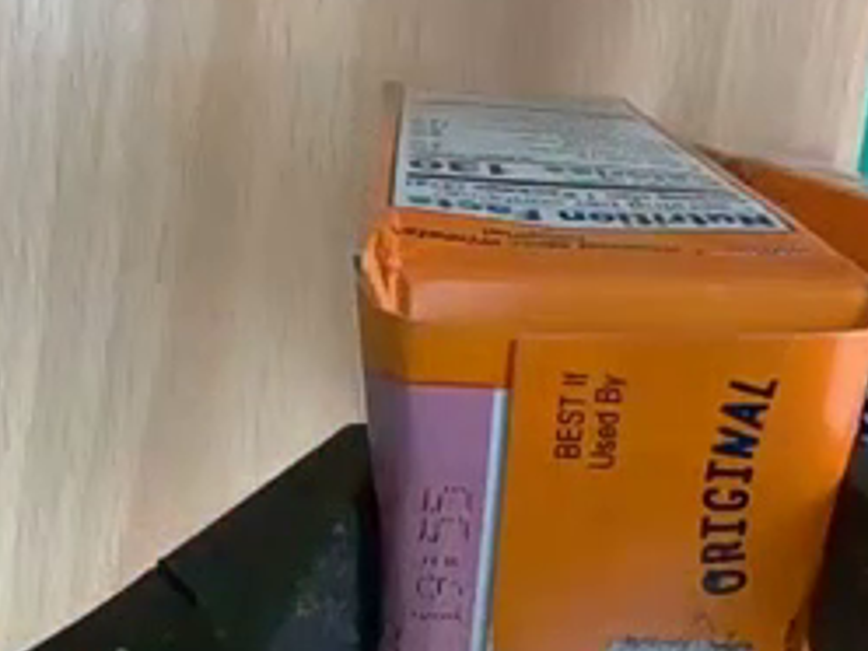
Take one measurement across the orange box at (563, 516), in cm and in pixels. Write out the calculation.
Actual size ≈ 3.5 cm
Endpoints: (384, 510), (828, 527)
Size in pixels = √((828 − 384)² + (527 − 510)²) = 444 px
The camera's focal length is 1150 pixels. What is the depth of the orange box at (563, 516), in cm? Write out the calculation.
Distance from the camera = focal length × actual size / size in pixels = 1150 × 3.5 / 444 = 9.1 cm
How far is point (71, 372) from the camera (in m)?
0.21
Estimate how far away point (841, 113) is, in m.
0.24
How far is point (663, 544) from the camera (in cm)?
9.0
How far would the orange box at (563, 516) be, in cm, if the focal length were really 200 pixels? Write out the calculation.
Distance from the camera = focal length × actual size / size in pixels = 200 × 3.5 / 444 = 1.6 cm
